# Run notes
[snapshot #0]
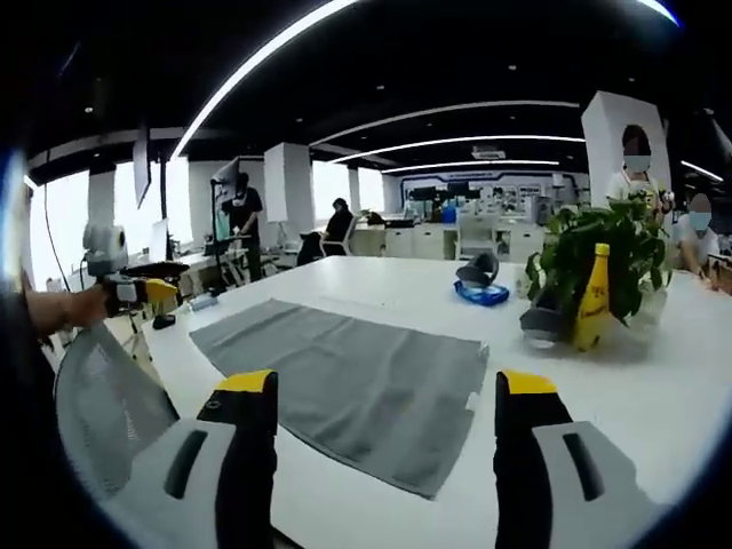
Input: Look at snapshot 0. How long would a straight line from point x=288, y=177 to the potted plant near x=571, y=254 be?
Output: 478cm
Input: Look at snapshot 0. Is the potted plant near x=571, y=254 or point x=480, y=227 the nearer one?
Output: the potted plant near x=571, y=254
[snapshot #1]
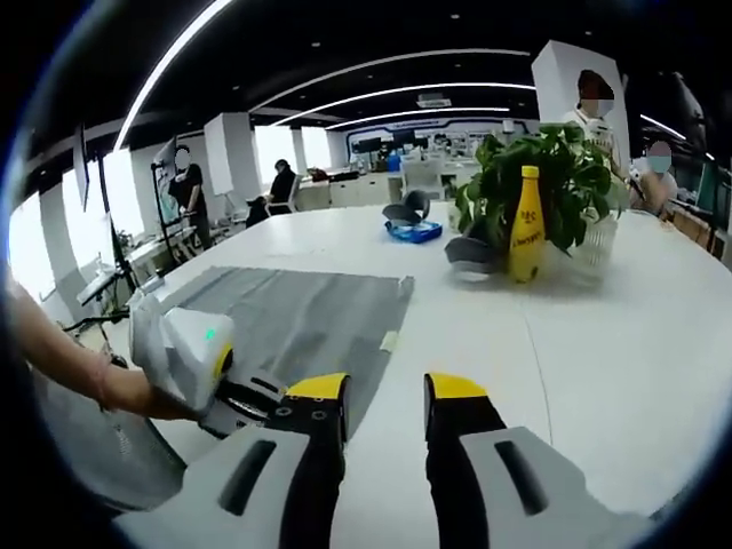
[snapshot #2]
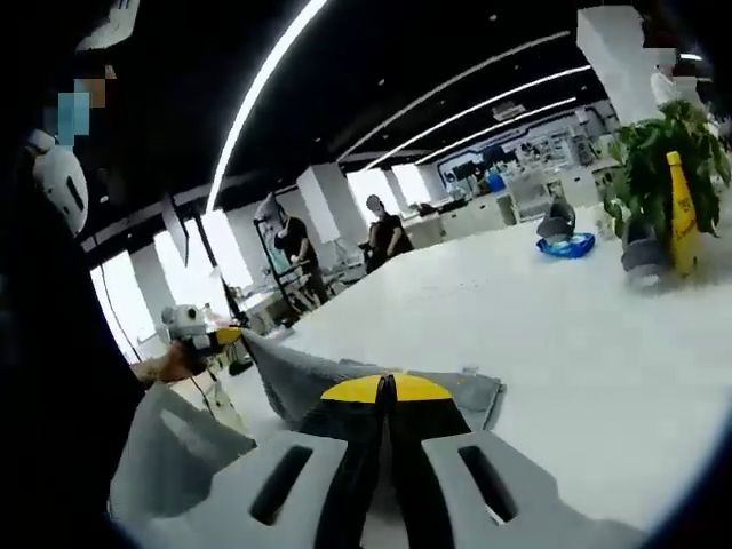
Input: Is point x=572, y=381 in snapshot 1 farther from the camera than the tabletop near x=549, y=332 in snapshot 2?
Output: no
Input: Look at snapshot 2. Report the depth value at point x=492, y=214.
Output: 250cm
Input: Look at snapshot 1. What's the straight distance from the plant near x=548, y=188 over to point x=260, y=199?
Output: 327cm
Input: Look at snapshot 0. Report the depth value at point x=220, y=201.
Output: 182cm
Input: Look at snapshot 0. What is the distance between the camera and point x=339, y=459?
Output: 22cm
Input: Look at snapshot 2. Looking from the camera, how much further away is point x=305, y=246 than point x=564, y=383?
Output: 265cm
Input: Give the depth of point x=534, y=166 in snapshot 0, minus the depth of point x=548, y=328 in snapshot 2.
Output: 441cm
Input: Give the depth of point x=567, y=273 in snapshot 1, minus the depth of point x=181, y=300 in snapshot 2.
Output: -286cm
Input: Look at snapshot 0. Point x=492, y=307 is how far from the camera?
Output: 60cm
